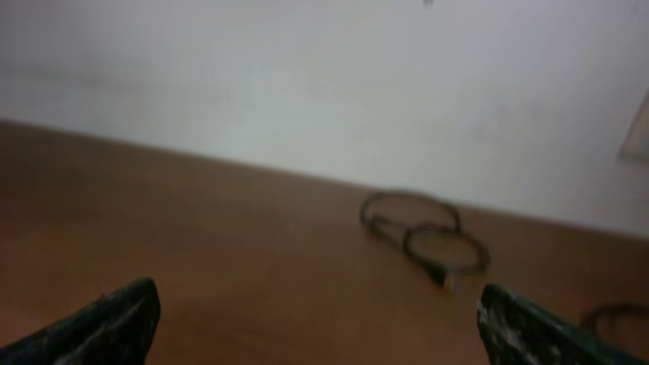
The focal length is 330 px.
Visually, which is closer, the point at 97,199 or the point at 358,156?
the point at 97,199

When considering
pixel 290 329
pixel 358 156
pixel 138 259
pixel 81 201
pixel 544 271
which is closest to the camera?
pixel 290 329

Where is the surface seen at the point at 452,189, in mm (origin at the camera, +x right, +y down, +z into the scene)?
(242, 15, 608)

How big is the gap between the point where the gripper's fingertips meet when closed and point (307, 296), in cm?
28.4

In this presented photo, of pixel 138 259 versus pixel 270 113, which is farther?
pixel 270 113

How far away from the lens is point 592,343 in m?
0.061

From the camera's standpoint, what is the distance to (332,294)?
1.212ft

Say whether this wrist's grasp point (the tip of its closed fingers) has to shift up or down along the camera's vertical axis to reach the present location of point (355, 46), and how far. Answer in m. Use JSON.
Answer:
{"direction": "up", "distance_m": 0.261}

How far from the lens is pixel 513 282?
419 millimetres

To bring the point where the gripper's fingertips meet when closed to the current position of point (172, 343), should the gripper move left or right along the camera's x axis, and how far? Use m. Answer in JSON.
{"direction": "left", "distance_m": 0.134}

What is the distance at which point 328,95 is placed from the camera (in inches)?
23.39

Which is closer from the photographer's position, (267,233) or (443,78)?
(267,233)

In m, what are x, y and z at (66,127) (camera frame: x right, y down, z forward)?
(-0.598, -0.126, 0.764)

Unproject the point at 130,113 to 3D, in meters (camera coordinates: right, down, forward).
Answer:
(-0.414, -0.147, 0.707)

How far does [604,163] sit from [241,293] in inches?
23.45

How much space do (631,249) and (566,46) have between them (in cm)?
33.6

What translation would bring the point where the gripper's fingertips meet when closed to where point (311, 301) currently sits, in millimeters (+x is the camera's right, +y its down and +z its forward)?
(-11, 96, 262)

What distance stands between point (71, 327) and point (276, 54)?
22.90 inches

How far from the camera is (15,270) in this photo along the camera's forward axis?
0.357 metres

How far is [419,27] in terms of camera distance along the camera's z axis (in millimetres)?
519

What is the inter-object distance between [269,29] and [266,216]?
32.5 cm

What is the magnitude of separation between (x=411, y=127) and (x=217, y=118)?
1.242ft

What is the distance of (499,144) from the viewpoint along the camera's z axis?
55.8 centimetres

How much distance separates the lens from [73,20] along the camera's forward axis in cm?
65.3

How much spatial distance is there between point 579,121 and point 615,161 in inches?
3.62

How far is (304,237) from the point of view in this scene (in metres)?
0.465

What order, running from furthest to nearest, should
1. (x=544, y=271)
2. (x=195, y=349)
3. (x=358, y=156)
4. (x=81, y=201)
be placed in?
(x=358, y=156)
(x=81, y=201)
(x=544, y=271)
(x=195, y=349)
